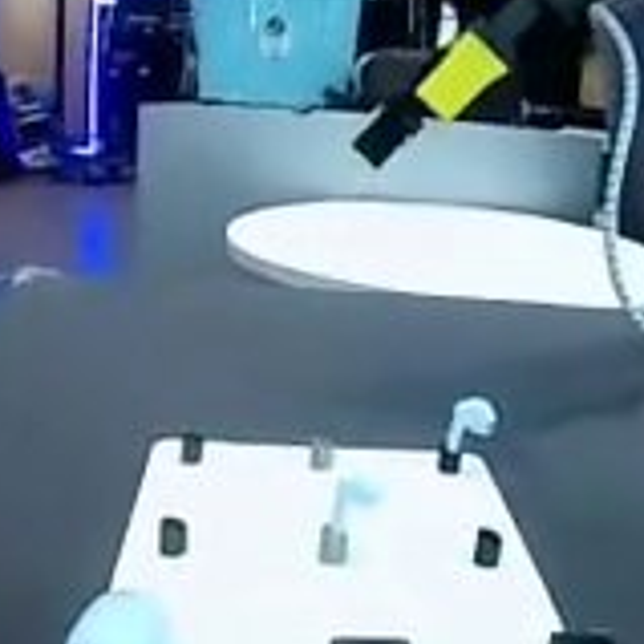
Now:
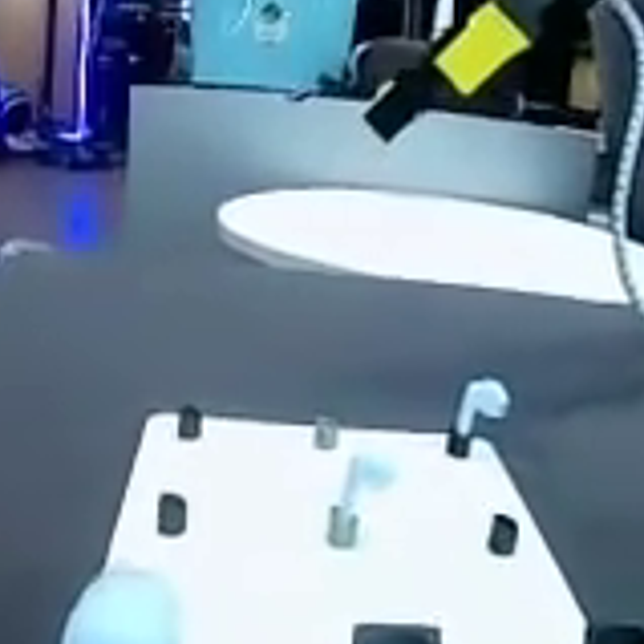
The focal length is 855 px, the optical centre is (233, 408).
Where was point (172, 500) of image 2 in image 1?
[173, 523]
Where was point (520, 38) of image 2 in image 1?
[498, 64]
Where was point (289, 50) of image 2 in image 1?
[294, 64]
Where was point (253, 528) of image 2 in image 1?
[249, 548]
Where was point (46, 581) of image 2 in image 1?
[52, 599]
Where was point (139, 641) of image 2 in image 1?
out of view
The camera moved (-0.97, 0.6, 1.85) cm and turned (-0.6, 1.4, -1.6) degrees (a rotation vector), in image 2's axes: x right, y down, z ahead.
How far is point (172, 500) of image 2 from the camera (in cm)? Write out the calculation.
In image 1: (173, 523)
Lens distortion: small
Corrected for the turn = (173, 523) rotated by (0.6, -1.4, 1.6) degrees = (149, 512)
Shift in x = 149 - 172 = -23 px
Pixels from centre = 149 - 233 = -84 px
Depth = (focal length · move right - pixels from centre · move ahead) / shift = (855 · (-0.97) - (-84) · 1.85) / (-23) = (-829.35 - (-155.4)) / (-23) = -673.95 / (-23) = 29.3 cm
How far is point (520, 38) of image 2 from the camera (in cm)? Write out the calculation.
In image 1: (498, 64)
Lens distortion: too large to triangulate
Depth ≈ 33.9 cm
